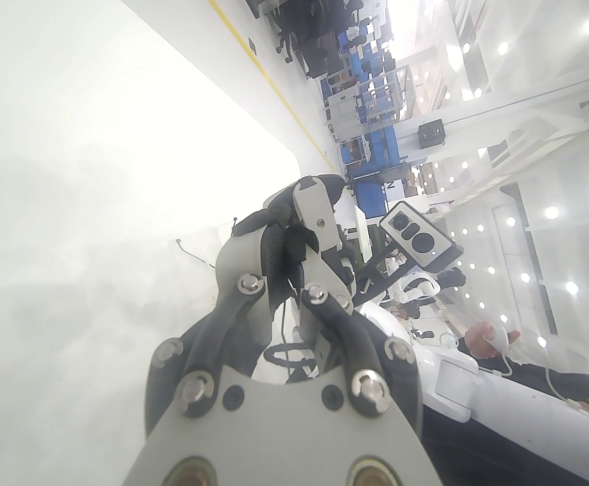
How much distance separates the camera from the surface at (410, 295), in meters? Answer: 2.422 m
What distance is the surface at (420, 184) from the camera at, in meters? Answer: 6.107 m
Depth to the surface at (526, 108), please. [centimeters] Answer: 454.9 cm
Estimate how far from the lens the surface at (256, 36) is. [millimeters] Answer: 2323 mm
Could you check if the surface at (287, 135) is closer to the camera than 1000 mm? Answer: No
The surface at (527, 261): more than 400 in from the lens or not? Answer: No
